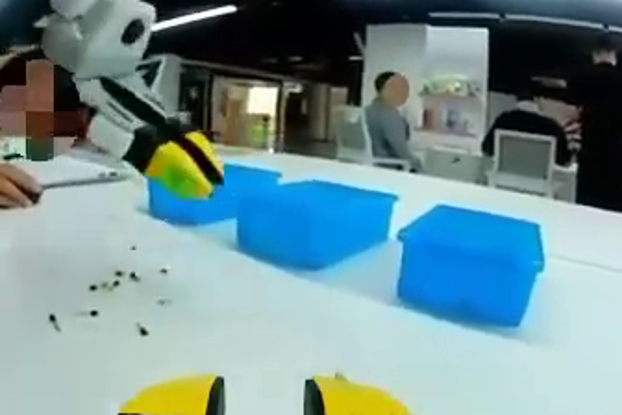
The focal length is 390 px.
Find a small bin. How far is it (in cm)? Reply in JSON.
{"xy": [161, 204], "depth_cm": 49.3}
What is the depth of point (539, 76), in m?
3.75
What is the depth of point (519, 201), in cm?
78.0
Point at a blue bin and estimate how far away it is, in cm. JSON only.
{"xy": [472, 264], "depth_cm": 25.2}
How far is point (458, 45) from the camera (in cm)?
357.1
